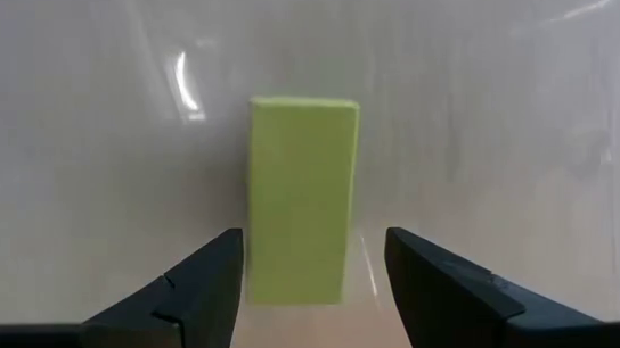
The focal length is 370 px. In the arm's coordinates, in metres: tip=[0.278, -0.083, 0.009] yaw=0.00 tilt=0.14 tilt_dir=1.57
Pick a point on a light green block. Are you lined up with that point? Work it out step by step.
Light green block: at (302, 197)
Spot straight below the gripper: (323, 242)
Error right in the picture ≈ -0.007 m
Error up in the picture ≈ 0.015 m
Picture right, in the arm's axes = (cos(yaw), sin(yaw)) = (cos(0.00), sin(0.00)) = (1.000, 0.000)
Picture up, in the arm's axes = (-sin(yaw), cos(yaw)) = (0.000, 1.000)
Move = error right * picture right + error up * picture up = -0.007 * (1.000, 0.000) + 0.015 * (0.000, 1.000) = (-0.007, 0.015) m
New position = tip + move = (0.278, -0.083) + (-0.007, 0.015) = (0.271, -0.068) m
Length of the move = sqrt((-0.007)^2 + 0.015^2) = 0.017 m
Lined up (within 0.02 m)? 0.017 < 0.02, so yes
